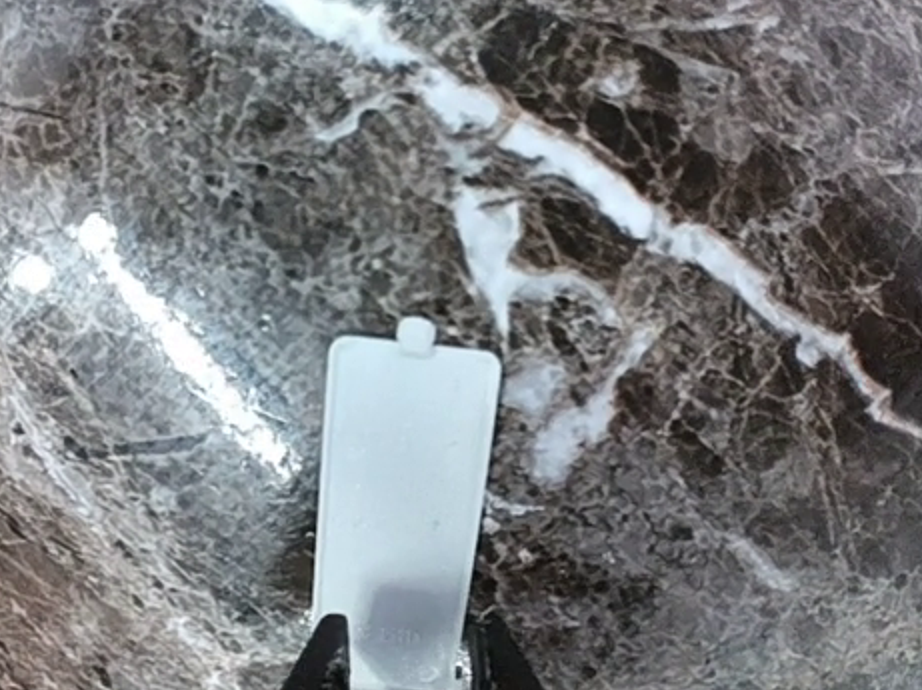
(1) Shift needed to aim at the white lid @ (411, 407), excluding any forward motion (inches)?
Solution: right 0.0, up 1.2
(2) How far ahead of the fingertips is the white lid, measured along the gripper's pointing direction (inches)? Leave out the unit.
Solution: 0.7
